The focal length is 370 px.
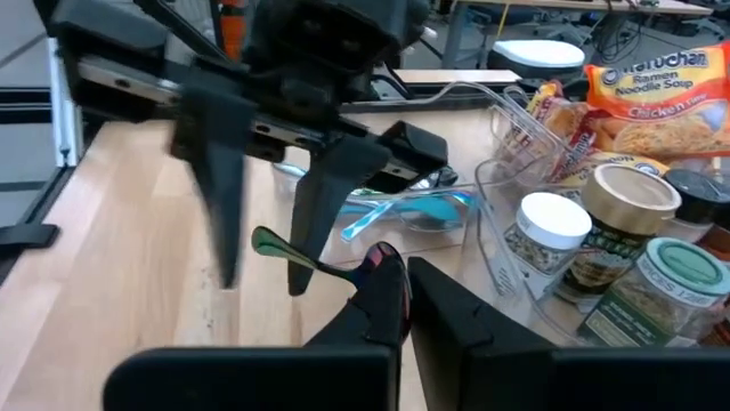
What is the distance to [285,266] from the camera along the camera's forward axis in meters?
0.334

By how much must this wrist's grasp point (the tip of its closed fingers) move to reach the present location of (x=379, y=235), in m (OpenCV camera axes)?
(0.001, 0.011, 0.266)

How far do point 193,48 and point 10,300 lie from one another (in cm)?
33.8

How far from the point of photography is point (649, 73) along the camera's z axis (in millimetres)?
389

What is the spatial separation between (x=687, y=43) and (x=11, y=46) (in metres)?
5.403

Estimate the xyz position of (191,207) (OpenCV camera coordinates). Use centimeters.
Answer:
(-18.4, 0.0, 38.2)

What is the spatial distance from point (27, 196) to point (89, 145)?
10.1 centimetres

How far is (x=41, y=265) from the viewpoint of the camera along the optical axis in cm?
31.0

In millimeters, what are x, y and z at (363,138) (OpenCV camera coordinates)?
(-2, -33, 179)

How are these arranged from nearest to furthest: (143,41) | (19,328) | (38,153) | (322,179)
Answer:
1. (143,41)
2. (322,179)
3. (19,328)
4. (38,153)

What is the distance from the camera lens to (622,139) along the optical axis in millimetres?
405

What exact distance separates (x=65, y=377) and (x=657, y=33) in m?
4.070

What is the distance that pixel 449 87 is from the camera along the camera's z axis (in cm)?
65.2

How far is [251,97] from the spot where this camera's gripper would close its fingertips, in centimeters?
11.1

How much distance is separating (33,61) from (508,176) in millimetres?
3275

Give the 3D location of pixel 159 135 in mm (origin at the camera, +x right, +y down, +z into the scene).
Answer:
(-274, -94, 482)

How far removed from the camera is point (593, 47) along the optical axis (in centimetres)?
263.3

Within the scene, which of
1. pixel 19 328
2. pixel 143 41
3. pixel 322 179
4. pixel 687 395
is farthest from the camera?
pixel 19 328

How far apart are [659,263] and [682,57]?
11.50 inches

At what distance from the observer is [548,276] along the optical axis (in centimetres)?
25.0

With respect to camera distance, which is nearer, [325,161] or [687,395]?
[687,395]

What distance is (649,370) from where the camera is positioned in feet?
0.114

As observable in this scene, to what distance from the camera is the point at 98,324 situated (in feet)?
0.901

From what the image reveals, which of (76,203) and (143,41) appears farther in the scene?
(76,203)

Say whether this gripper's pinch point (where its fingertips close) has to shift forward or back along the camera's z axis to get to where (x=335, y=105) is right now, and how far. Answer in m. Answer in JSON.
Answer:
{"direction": "forward", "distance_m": 0.077}

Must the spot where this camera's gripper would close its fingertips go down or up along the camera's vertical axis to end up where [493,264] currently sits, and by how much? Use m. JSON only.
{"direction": "down", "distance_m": 0.024}
